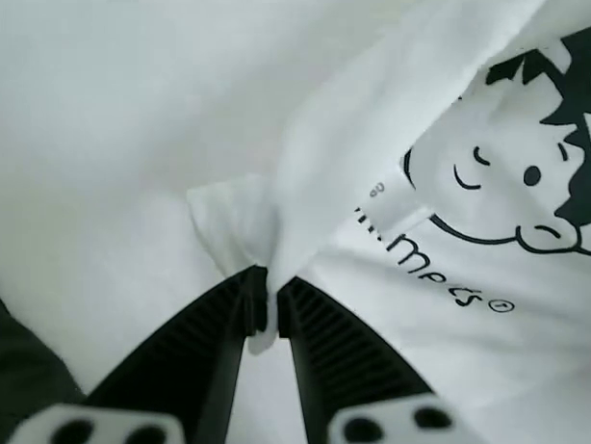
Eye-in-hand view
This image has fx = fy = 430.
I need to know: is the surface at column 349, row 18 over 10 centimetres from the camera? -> yes
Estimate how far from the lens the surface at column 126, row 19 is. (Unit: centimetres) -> 20.1 centimetres
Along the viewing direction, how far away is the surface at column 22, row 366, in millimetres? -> 246 millimetres
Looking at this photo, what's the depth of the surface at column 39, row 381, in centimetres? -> 25.0 centimetres
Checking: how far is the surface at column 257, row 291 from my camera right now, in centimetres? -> 10.6 centimetres
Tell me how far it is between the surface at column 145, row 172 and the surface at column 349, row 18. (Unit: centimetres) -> 12.3 centimetres
